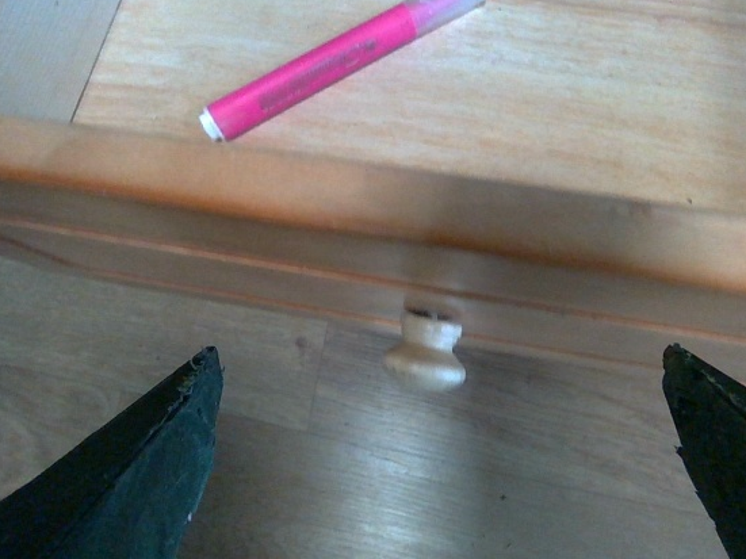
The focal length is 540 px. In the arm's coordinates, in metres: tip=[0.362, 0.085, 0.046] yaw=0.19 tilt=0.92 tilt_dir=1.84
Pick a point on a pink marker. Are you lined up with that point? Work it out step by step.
Pink marker: at (232, 115)
Going straight down, the gripper lands at: (435, 395)
Offset right in the picture ~ -0.076 m
Offset up in the picture ~ 0.106 m
Picture right, in the arm's axes = (cos(yaw), sin(yaw)) = (cos(0.19), sin(0.19)) = (0.982, 0.189)
Picture up, in the arm's axes = (-sin(yaw), cos(yaw)) = (-0.189, 0.982)
Move = offset right * picture right + offset up * picture up = -0.076 * (0.982, 0.189) + 0.106 * (-0.189, 0.982) = (-0.095, 0.090) m
Goal = tip + move = (0.362, 0.085) + (-0.095, 0.090) = (0.267, 0.175) m
Distance to move = sqrt((-0.095)**2 + 0.090**2) = 0.131 m
Lined up (within 0.02 m)? 0.131 >= 0.02, so no
